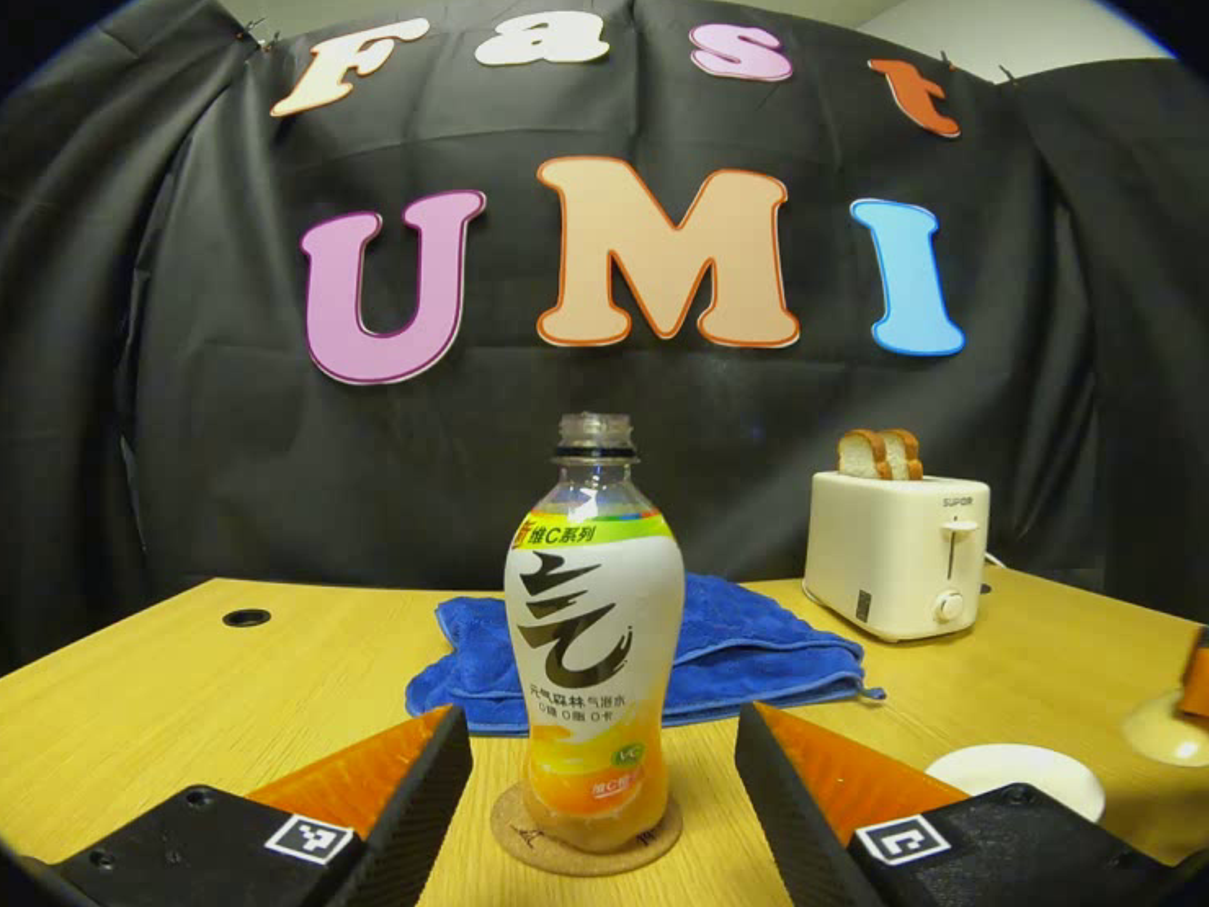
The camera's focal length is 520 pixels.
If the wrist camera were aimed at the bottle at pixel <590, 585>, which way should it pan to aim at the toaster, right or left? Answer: right
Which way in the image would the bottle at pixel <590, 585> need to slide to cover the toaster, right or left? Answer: right
